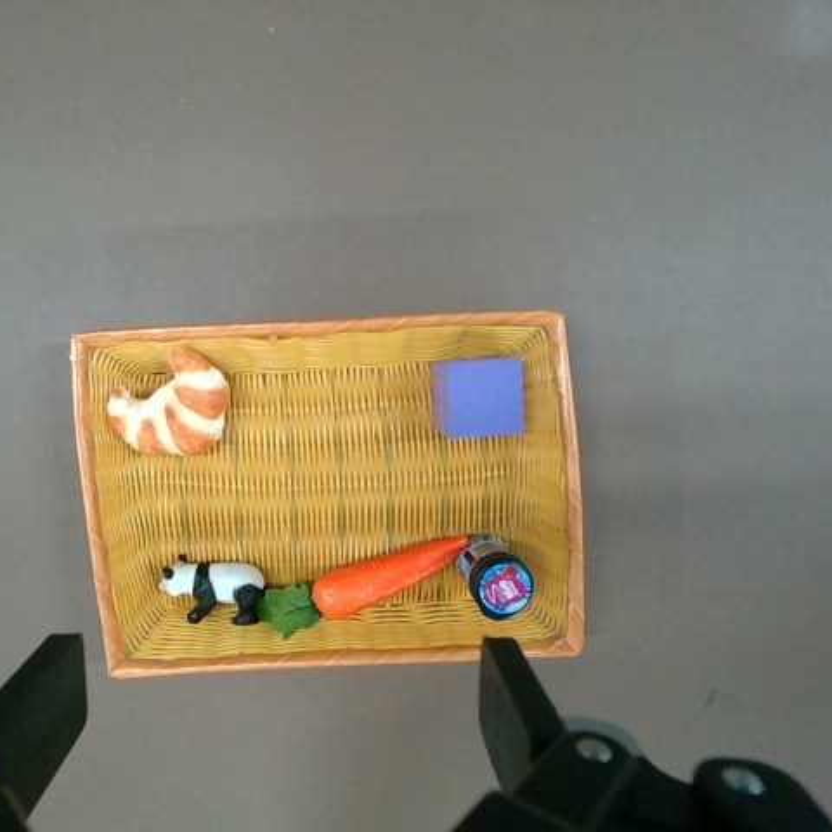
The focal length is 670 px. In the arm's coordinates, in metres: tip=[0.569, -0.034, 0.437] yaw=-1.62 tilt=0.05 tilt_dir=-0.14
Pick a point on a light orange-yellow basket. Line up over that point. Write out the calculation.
Light orange-yellow basket: pixel (331, 472)
Going straight down, the gripper lands at: (312, 473)
Offset right in the image ≈ 0.018 m
Offset up in the image ≈ 0.001 m
Image right, in the arm's axes = (cos(yaw), sin(yaw)) = (cos(-1.62), sin(-1.62)) = (-0.049, -0.999)
Image up, in the arm's axes = (-sin(yaw), cos(yaw)) = (0.999, -0.049)
Move = offset right · image right + offset up · image up = 0.018 · (-0.049, -0.999) + 0.001 · (0.999, -0.049) = (0.000, -0.018) m
Target = tip + move = (0.569, -0.034) + (0.000, -0.018) = (0.569, -0.052) m
Length of the move = √(0.000² + (-0.018)²) = 0.018 m
Lined up before moving (within 0.02 m)? 0.018 < 0.02, so yes
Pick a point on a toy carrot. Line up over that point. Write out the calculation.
Toy carrot: pixel (351, 588)
Going straight down, the gripper lands at: (312, 473)
Offset right in the image ≈ 0.032 m
Offset up in the image ≈ -0.097 m
Image right, in the arm's axes = (cos(yaw), sin(yaw)) = (cos(-1.62), sin(-1.62)) = (-0.049, -0.999)
Image up, in the arm's axes = (-sin(yaw), cos(yaw)) = (0.999, -0.049)
Move = offset right · image right + offset up · image up = 0.032 · (-0.049, -0.999) + (-0.097) · (0.999, -0.049) = (-0.098, -0.027) m
Target = tip + move = (0.569, -0.034) + (-0.098, -0.027) = (0.471, -0.061) m
Length of the move = √((-0.098)² + (-0.027)²) = 0.102 m
Lined up before moving (within 0.02 m)? 0.102 ≥ 0.02, so no
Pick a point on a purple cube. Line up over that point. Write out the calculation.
Purple cube: pixel (479, 390)
Going straight down, the gripper lands at: (312, 473)
Offset right in the image ≈ 0.136 m
Offset up in the image ≈ 0.071 m
Image right, in the arm's axes = (cos(yaw), sin(yaw)) = (cos(-1.62), sin(-1.62)) = (-0.049, -0.999)
Image up, in the arm's axes = (-sin(yaw), cos(yaw)) = (0.999, -0.049)
Move = offset right · image right + offset up · image up = 0.136 · (-0.049, -0.999) + 0.071 · (0.999, -0.049) = (0.064, -0.139) m
Target = tip + move = (0.569, -0.034) + (0.064, -0.139) = (0.633, -0.173) m
Length of the move = √(0.064² + (-0.139)²) = 0.153 m
Lined up before moving (within 0.02 m)? 0.153 ≥ 0.02, so no
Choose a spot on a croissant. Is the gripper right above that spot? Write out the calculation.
Croissant: pixel (182, 420)
Going straight down, the gripper lands at: (312, 473)
Offset right in the image ≈ -0.104 m
Offset up in the image ≈ 0.051 m
Image right, in the arm's axes = (cos(yaw), sin(yaw)) = (cos(-1.62), sin(-1.62)) = (-0.049, -0.999)
Image up, in the arm's axes = (-sin(yaw), cos(yaw)) = (0.999, -0.049)
Move = offset right · image right + offset up · image up = -0.104 · (-0.049, -0.999) + 0.051 · (0.999, -0.049) = (0.056, 0.101) m
Target = tip + move = (0.569, -0.034) + (0.056, 0.101) = (0.625, 0.067) m
Length of the move = √(0.056² + 0.101²) = 0.115 m
Lined up (within 0.02 m)? 0.115 ≥ 0.02, so no
